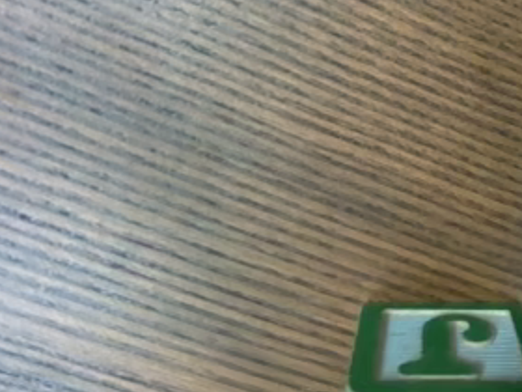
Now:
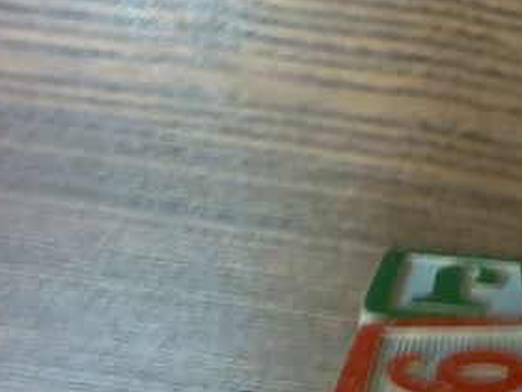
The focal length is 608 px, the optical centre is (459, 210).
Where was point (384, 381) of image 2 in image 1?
moved
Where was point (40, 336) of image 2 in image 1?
out of view
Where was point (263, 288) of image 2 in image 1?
out of view
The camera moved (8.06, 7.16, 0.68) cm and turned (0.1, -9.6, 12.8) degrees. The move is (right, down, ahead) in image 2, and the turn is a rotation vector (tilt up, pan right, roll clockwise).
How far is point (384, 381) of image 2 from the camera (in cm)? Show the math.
In image 1: it moved, so can't triangulate
Estimated depth ≈ 7.7 cm
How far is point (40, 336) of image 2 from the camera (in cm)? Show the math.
In image 1: out of view, so can't triangulate
Estimated depth ≈ 12.8 cm
